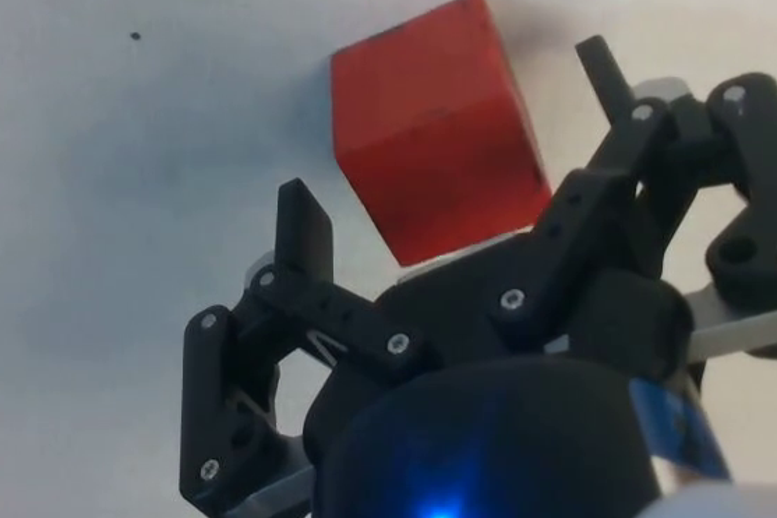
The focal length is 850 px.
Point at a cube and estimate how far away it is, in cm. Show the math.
Pixel: (438, 130)
Edge pixels: (339, 165), (522, 101)
Apparent size = sqrt((522 - 339)^2 + (165 - 101)^2) = 194 px
Physical size ≈ 5.0 cm
Depth = focal length * physical size / apparent size = 850 * 5.0 / 194 = 21.9 cm
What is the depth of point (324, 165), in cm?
29.1
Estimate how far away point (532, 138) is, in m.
0.23
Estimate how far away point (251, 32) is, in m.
0.26
